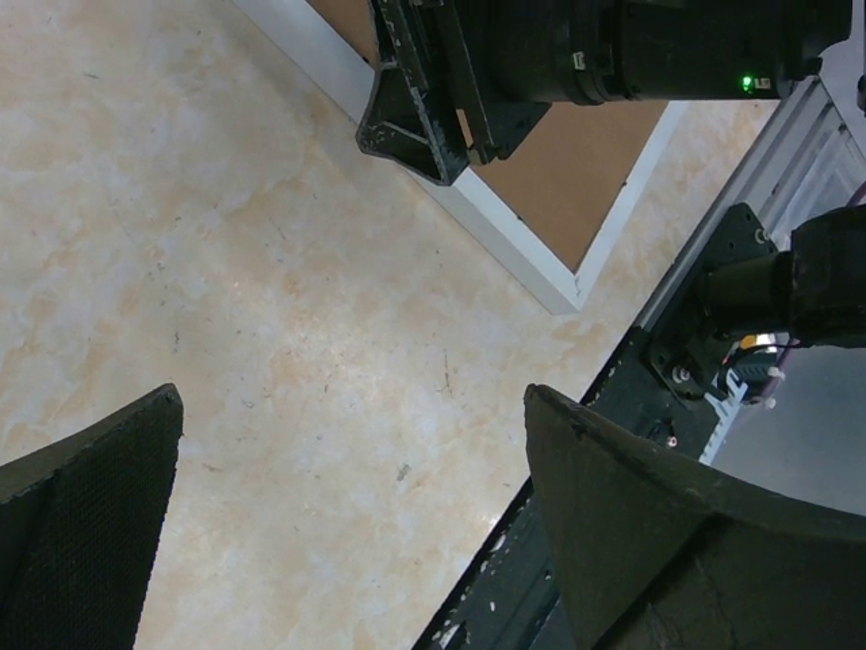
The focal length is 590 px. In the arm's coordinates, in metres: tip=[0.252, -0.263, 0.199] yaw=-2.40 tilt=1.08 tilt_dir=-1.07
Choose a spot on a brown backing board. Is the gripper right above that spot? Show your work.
Brown backing board: pixel (560, 179)
Going straight down, the gripper lands at: (215, 409)
Gap right in the image ≈ 0.228 m
Gap up in the image ≈ 0.161 m
Image right, in the arm's axes = (cos(yaw), sin(yaw)) = (cos(-2.40), sin(-2.40)) = (-0.737, -0.675)
Image up, in the arm's axes = (-sin(yaw), cos(yaw)) = (0.675, -0.737)
Move = gap right * image right + gap up * image up = 0.228 * (-0.737, -0.675) + 0.161 * (0.675, -0.737) = (-0.059, -0.273) m
Goal = tip + move = (0.252, -0.263) + (-0.059, -0.273) = (0.193, -0.536) m
Distance to move = sqrt((-0.059)^2 + (-0.273)^2) = 0.279 m
Lined up (within 0.02 m)? 0.279 >= 0.02, so no
